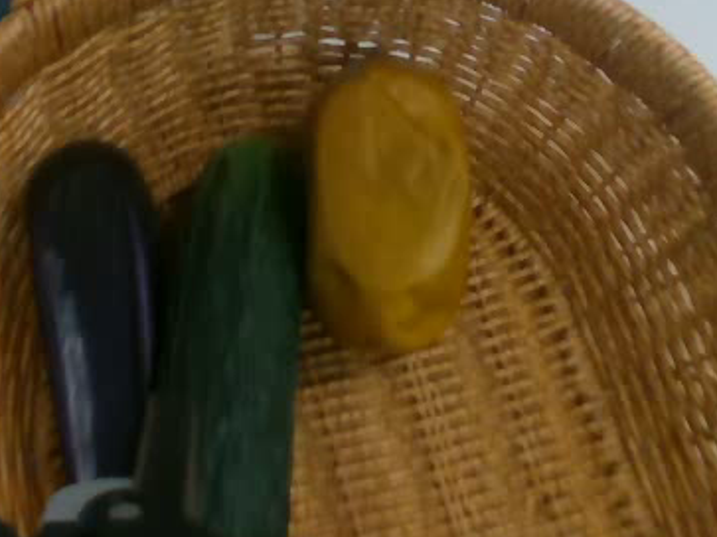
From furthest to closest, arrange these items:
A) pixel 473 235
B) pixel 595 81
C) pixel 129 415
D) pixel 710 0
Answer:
pixel 710 0
pixel 473 235
pixel 595 81
pixel 129 415

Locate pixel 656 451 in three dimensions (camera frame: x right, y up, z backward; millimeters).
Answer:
(89, -54, -373)

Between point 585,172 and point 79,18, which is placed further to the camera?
point 585,172

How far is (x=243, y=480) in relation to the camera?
310 millimetres

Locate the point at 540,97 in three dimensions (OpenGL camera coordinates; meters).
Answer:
(0.056, 0.054, -0.378)

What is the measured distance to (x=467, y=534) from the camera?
37.0cm

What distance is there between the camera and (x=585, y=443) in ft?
1.246

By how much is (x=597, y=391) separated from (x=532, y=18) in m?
0.118

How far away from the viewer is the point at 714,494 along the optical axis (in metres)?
0.362

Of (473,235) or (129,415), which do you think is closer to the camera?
(129,415)

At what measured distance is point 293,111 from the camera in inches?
15.45

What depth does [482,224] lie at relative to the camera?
0.402 metres

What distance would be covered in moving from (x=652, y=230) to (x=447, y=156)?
0.235ft

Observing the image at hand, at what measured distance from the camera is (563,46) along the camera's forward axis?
1.175 ft

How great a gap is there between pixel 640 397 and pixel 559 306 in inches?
1.50

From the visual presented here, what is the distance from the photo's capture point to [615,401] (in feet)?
1.250

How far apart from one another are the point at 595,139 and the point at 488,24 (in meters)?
0.048

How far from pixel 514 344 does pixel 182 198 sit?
0.383ft

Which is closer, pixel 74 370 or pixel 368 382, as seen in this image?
pixel 74 370

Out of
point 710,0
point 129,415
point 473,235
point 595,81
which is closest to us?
point 129,415

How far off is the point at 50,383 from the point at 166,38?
11.4 cm

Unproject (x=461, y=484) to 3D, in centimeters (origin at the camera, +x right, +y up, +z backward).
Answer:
(3.1, -6.6, -37.5)

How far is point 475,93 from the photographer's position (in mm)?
384
